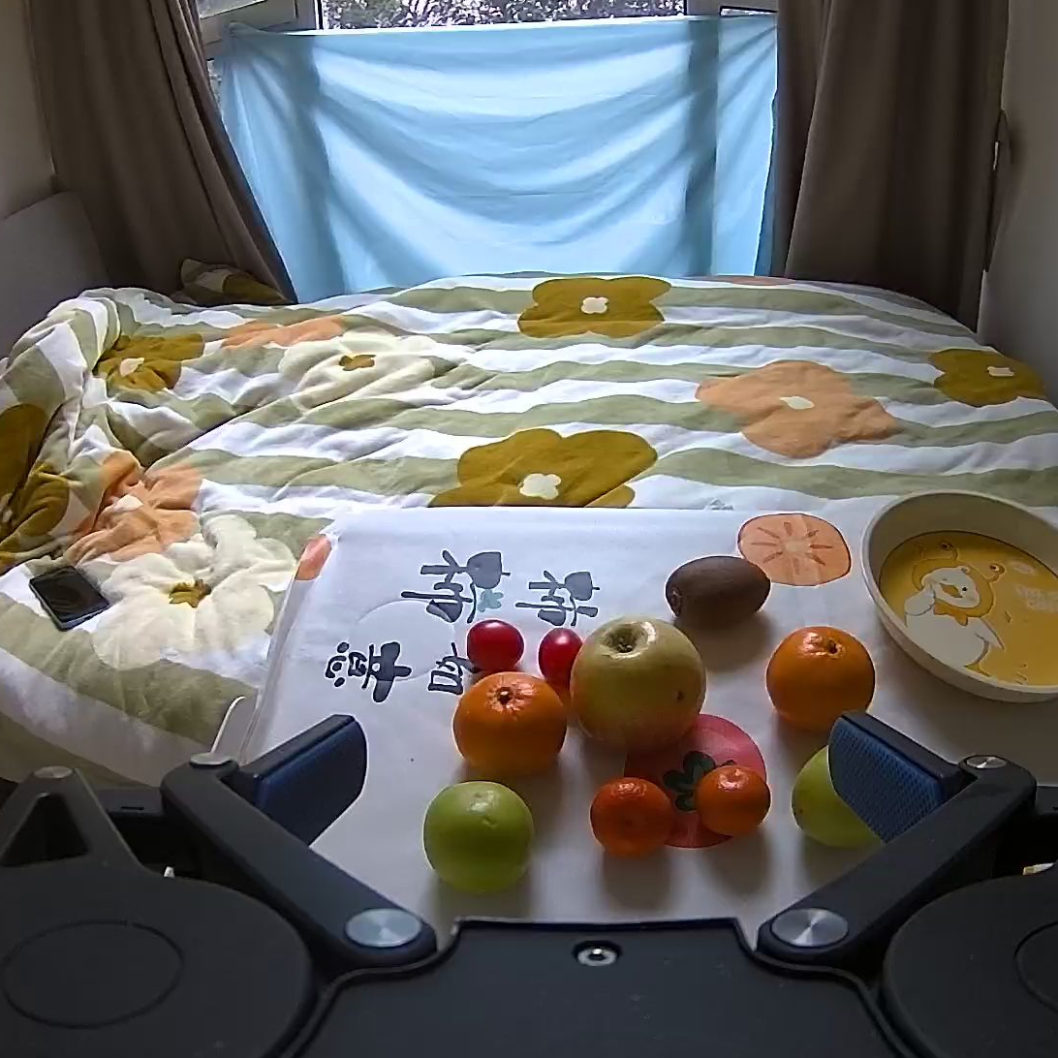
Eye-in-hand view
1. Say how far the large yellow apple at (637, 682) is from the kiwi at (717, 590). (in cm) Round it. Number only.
11
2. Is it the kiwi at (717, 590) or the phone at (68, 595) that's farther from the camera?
phone
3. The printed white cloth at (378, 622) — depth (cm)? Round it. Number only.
46
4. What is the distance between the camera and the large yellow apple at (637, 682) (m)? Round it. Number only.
0.36
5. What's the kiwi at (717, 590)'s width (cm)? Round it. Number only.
5
